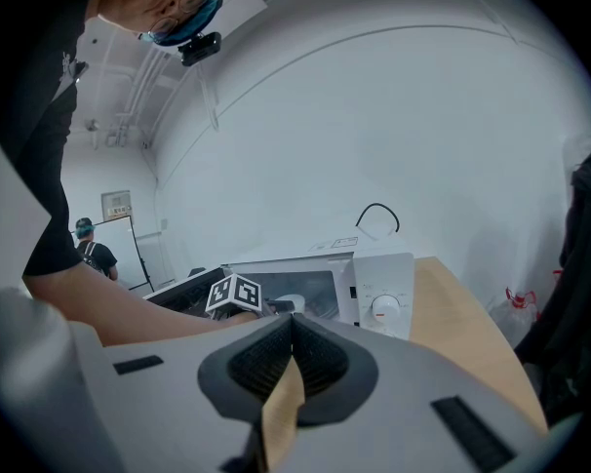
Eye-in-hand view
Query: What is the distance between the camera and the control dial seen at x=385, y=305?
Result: The control dial seen at x=385, y=305 sits about 6.4 in away.
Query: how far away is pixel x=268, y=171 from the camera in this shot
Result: Estimated at 33.2 in.
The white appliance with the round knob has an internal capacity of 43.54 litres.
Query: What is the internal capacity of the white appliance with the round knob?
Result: The internal capacity of the white appliance is 43.54 litres.
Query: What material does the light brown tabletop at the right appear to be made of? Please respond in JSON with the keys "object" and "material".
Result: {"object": "tabletop", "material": "wood"}
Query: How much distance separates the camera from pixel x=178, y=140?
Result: Close to 49.0 in.
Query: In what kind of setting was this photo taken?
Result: The photo was taken indoors, in a room with plain white walls and exposed pipes near the ceiling.
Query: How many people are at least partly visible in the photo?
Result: Two people
